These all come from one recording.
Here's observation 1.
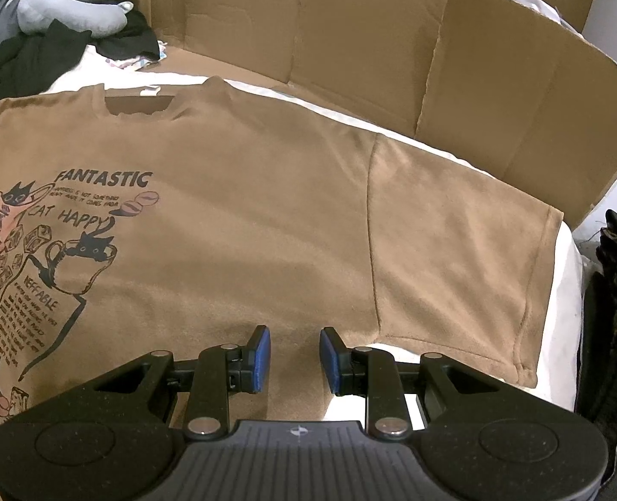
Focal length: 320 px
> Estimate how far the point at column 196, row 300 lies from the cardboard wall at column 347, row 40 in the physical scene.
14.2 inches.
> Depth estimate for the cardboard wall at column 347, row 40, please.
13.5 inches.
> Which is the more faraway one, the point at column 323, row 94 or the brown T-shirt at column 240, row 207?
The point at column 323, row 94.
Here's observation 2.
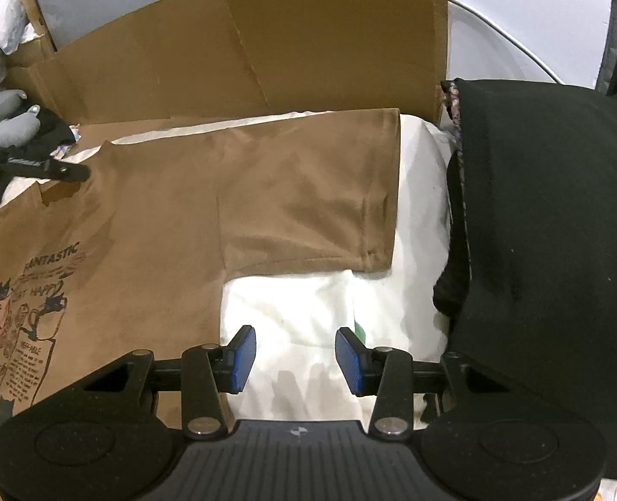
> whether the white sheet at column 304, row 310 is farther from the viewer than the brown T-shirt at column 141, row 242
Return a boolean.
False
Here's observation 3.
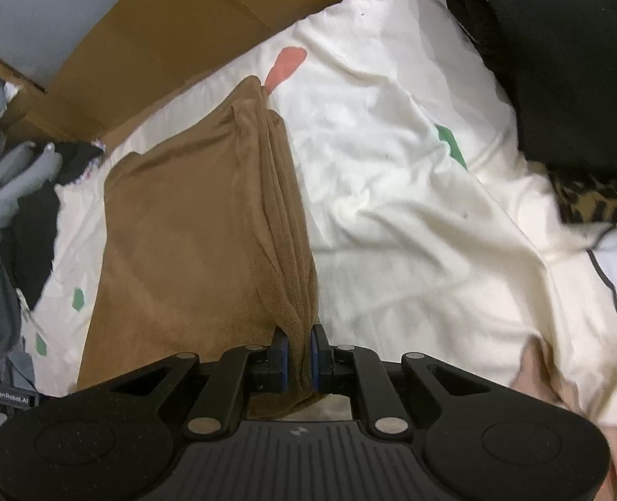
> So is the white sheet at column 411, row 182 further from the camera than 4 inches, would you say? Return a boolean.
True
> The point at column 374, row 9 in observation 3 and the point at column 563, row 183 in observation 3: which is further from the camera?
The point at column 374, row 9 in observation 3.
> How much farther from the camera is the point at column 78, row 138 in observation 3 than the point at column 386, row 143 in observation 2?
13.7 inches.
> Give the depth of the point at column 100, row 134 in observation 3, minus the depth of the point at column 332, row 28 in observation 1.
11.9 inches.
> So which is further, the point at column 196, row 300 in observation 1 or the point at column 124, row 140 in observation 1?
The point at column 124, row 140 in observation 1.
